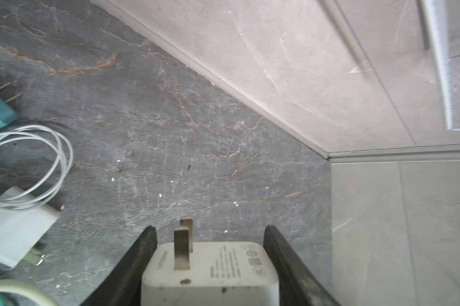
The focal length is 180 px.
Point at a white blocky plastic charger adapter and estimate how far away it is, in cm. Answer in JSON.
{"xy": [227, 273], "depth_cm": 6.8}
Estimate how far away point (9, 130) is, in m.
0.184
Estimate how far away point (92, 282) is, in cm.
22.1
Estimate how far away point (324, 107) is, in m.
0.440
